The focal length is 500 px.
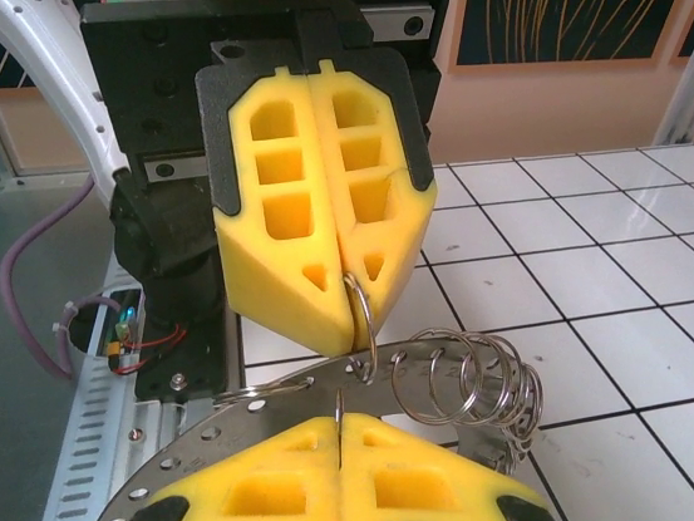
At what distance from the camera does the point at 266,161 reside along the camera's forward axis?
0.110 metres

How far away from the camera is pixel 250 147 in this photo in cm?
10.9

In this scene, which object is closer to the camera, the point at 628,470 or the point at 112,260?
the point at 628,470

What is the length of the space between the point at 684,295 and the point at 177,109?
0.533 m

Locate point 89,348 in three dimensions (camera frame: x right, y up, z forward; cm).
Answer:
(-22.5, -7.7, 42.3)

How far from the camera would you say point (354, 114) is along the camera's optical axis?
4.88 inches

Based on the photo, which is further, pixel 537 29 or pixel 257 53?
pixel 537 29

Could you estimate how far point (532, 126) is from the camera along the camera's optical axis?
0.770 meters

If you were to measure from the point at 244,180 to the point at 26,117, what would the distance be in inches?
25.91

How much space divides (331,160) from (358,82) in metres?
0.023

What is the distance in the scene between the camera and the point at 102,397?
384mm

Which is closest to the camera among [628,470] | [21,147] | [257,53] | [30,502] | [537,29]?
[257,53]

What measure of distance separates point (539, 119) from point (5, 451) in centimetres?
77.1

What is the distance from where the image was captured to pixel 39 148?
63.9 centimetres

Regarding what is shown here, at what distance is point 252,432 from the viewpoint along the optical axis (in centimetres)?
11.8

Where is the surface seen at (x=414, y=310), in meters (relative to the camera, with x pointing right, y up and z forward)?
(0.064, -0.047, 0.472)

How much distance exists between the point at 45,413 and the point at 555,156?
0.696m

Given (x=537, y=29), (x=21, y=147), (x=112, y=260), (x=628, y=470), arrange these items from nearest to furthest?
1. (x=628, y=470)
2. (x=112, y=260)
3. (x=21, y=147)
4. (x=537, y=29)

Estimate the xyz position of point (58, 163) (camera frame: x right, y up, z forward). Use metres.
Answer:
(-0.393, 0.132, 0.656)

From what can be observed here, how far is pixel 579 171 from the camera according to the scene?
2.281 feet

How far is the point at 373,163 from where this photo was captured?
0.397 ft

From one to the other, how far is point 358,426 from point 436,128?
27.97 inches

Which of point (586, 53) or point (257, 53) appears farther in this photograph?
point (586, 53)
